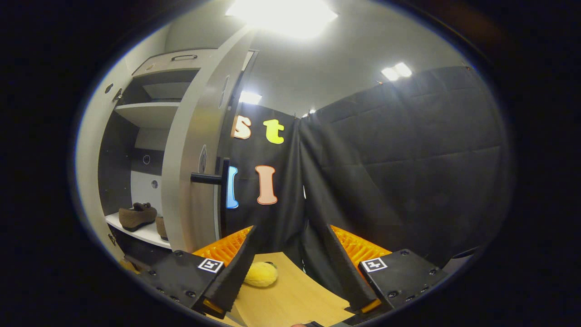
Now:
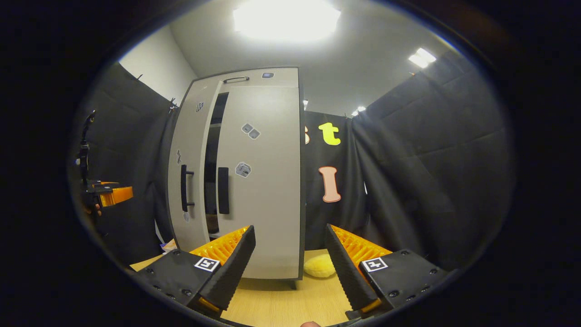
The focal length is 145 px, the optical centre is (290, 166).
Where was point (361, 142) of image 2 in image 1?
[305, 144]
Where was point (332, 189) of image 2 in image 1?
[268, 190]
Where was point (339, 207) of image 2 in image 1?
[275, 210]
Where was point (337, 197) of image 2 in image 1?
[274, 199]
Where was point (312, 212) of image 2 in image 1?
[244, 214]
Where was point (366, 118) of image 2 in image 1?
[316, 120]
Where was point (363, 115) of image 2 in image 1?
[313, 116]
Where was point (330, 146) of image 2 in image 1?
[271, 144]
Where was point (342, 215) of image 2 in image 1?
[278, 219]
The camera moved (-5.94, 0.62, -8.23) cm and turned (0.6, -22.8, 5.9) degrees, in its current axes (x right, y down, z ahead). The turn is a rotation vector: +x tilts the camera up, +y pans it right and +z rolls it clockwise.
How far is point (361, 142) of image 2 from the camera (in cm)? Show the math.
In image 1: (305, 144)
Lens distortion: too large to triangulate
Depth by eye ~ 124.7 cm
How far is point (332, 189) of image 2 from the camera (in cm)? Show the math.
In image 1: (268, 190)
Lens distortion: small
With the camera's turn undone = (268, 190) rotated by (-0.6, 22.8, -5.9) degrees = (329, 191)
Parallax in x = 329 - 332 = -3 px, too small to triangulate
Depth by eye ~ 114.0 cm
